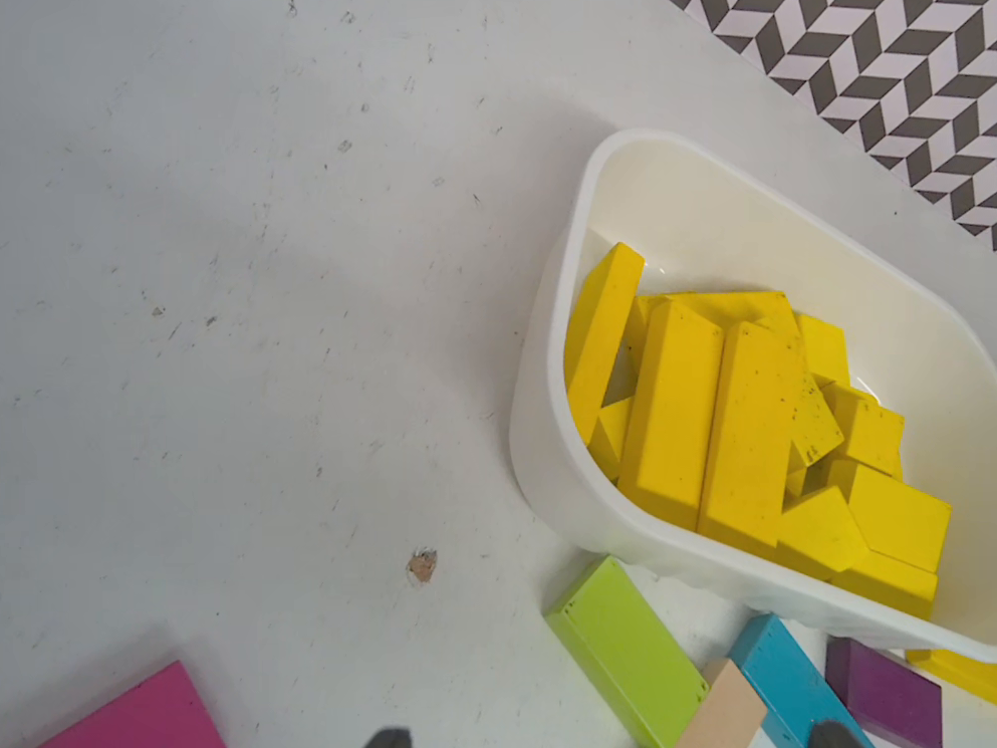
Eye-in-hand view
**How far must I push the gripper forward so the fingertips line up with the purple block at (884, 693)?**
5.6 inches

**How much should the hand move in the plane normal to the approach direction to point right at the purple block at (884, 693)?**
Right: 5.4 inches, down: 6.9 inches

